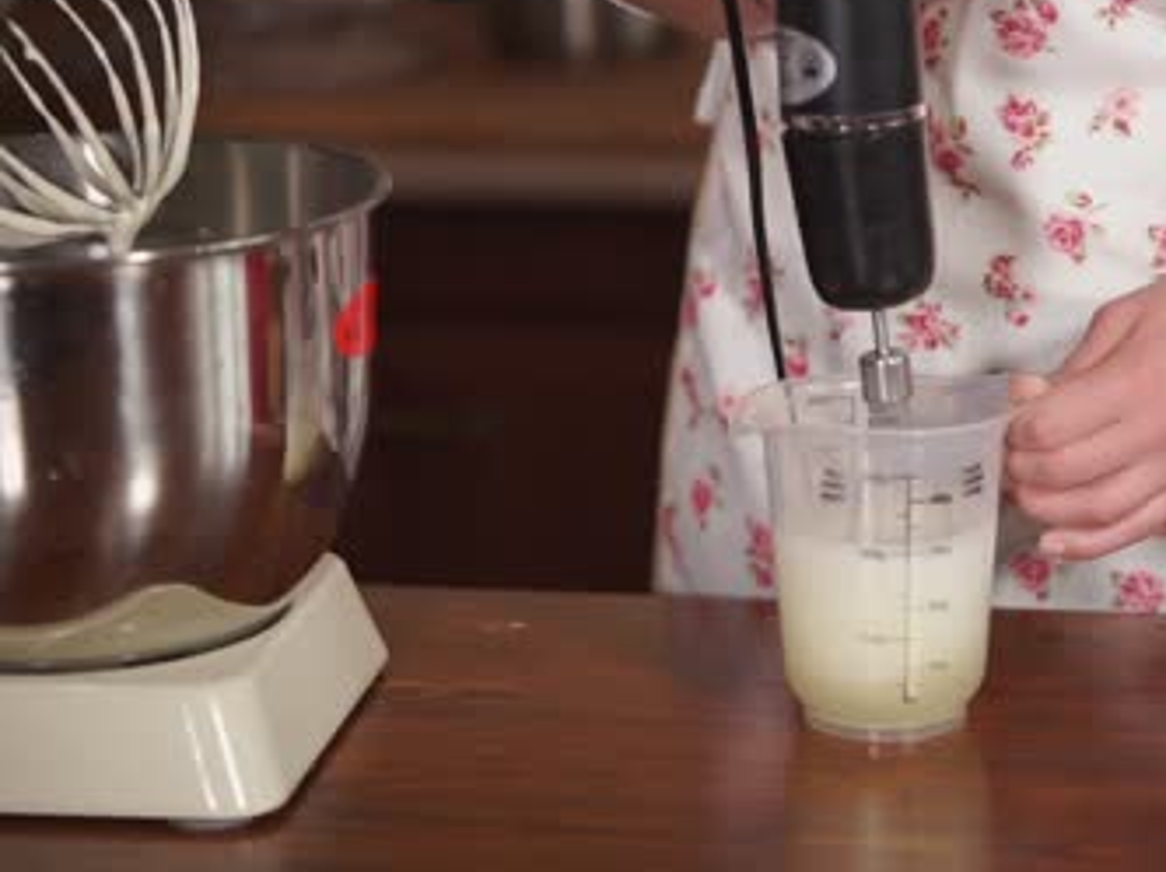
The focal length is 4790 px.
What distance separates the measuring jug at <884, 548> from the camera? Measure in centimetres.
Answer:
190.0 cm.
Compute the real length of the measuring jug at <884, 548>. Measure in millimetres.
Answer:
143 mm.
